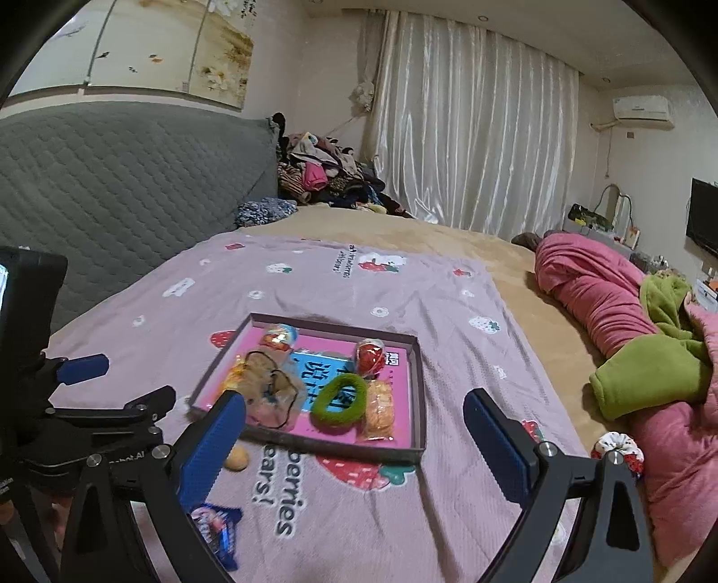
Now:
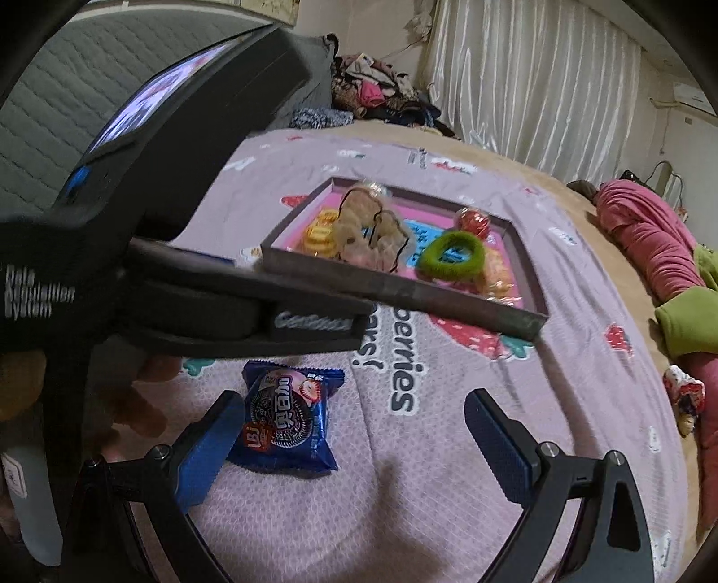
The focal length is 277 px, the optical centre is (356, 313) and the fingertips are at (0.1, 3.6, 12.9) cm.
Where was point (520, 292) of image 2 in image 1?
[409, 421]
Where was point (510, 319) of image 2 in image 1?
[388, 455]
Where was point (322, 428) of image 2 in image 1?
[227, 546]
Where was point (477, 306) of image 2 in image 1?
[356, 450]
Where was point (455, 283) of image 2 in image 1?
[339, 428]
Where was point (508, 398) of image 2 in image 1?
[372, 524]
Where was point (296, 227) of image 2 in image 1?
[214, 381]
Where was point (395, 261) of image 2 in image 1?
[286, 415]
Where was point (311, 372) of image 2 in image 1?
[220, 510]
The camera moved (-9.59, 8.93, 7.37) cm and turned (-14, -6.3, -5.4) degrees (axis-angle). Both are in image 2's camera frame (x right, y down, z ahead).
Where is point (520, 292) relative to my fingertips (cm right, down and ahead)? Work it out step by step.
Match in image 1: (409, 421)
Lens distortion: too large to triangulate
Estimated depth ≈ 29.6 cm
Right of the camera ≈ 20.1 cm
Down from the camera ≈ -2.6 cm
Offset = (right, down, depth) − fingertips = (20.1, -2.6, 29.6) − (0.1, 3.6, 12.9) = (20.0, -6.2, 16.7) cm
Would closing now pinch that exact spot? no
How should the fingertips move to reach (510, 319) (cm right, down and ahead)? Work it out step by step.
Match in image 1: (388, 455)
Lens distortion: too large to triangulate
Estimated depth ≈ 24.2 cm
Right of the camera ≈ 15.2 cm
Down from the camera ≈ 0.5 cm
Offset = (right, down, depth) − fingertips = (15.2, 0.5, 24.2) − (0.1, 3.6, 12.9) = (15.1, -3.1, 11.3) cm
Would closing now pinch that exact spot? no
